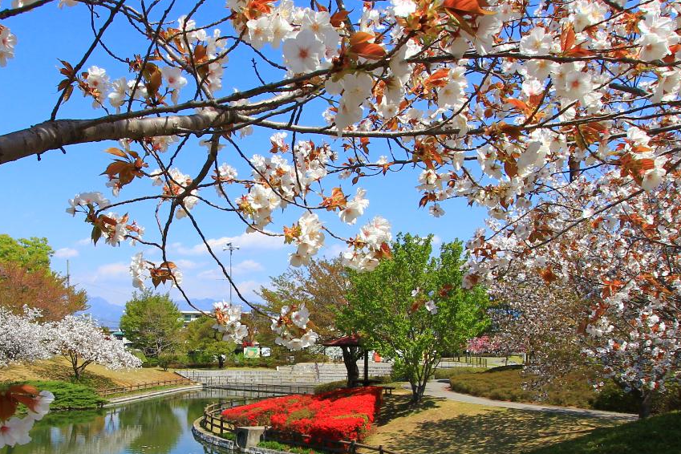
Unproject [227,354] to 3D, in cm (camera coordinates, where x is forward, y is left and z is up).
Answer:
(4320, 773, -867)

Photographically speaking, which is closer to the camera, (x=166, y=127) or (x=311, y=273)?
(x=166, y=127)

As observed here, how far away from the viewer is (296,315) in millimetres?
2948

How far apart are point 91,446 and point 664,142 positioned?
57.4ft

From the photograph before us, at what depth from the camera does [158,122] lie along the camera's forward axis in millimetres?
1951

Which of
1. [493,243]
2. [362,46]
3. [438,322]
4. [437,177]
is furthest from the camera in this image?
[438,322]

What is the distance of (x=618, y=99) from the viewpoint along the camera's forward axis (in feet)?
12.6

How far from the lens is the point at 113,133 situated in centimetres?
184

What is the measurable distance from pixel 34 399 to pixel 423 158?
1530mm

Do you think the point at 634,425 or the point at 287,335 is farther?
the point at 634,425

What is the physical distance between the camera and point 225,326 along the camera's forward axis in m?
3.21

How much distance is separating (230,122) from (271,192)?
1079 mm

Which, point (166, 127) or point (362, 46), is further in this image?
point (166, 127)

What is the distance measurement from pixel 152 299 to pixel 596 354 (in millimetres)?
35167

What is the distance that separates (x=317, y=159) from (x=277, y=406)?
17.3 meters

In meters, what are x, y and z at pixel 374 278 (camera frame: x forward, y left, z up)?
(19.85, -0.91, -1.62)

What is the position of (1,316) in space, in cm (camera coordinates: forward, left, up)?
(2794, 1531, -400)

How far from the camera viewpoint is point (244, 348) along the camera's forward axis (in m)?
3.77

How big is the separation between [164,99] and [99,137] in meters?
0.93

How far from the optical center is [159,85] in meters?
2.03

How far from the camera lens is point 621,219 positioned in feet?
24.8

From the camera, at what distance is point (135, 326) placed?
1669 inches

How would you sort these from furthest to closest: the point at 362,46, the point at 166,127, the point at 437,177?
the point at 437,177
the point at 166,127
the point at 362,46
